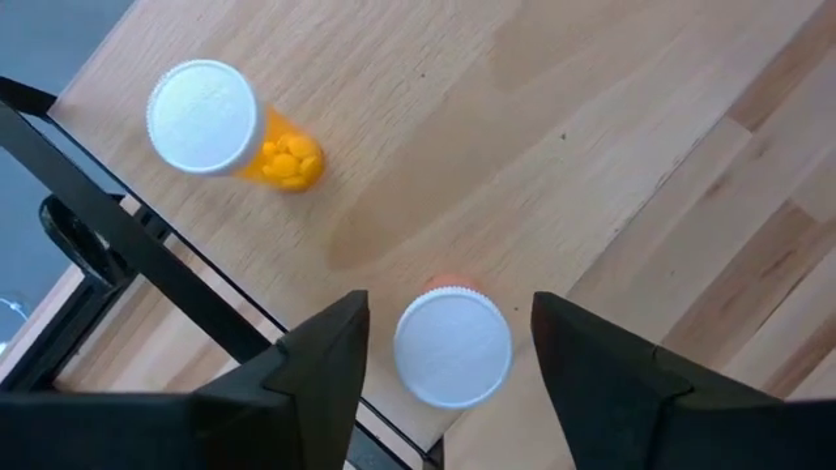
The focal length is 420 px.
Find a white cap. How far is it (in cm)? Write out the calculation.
Pixel: (453, 332)
Endpoints: (453, 287), (453, 407)
Size in pixels = 407 − 287 = 120 px
Real size ≈ 2.6 cm
Distance = focal length × real size / size in pixels = 420 × 2.6 / 120 = 9.1 cm
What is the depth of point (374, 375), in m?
0.156
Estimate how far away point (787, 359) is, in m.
0.285
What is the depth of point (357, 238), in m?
0.155
